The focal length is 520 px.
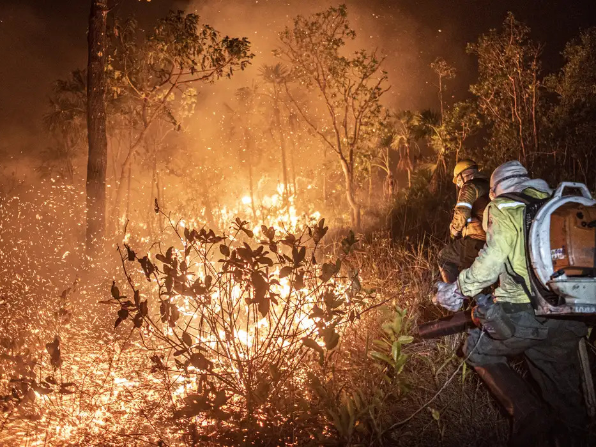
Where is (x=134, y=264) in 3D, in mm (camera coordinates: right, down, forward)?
(-2913, 723, 9304)

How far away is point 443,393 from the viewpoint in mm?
4151

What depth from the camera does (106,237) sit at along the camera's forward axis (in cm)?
945

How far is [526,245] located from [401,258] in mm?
3581

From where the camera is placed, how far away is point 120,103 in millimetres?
17406

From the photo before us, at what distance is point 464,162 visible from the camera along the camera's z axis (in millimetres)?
6126

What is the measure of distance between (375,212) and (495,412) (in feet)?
61.7

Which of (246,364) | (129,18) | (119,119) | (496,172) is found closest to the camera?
(496,172)

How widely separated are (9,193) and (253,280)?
34.1 m

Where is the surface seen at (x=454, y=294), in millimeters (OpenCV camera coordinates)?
(1073, 484, 3536)

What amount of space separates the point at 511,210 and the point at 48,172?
30004 mm

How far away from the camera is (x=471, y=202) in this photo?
5755 millimetres

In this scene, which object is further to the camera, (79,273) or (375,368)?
(79,273)

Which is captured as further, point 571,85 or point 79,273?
point 571,85

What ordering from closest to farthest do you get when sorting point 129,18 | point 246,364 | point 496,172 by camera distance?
point 496,172 < point 246,364 < point 129,18

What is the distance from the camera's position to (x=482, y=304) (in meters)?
3.36

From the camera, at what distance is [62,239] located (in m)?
11.3

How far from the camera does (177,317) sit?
375cm

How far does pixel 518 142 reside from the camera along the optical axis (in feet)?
65.1

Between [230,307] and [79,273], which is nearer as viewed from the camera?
[230,307]

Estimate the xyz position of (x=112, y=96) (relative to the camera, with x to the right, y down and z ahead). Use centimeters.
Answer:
(-457, -315, 1290)

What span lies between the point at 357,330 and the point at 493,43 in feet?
58.9

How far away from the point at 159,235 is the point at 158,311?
867cm
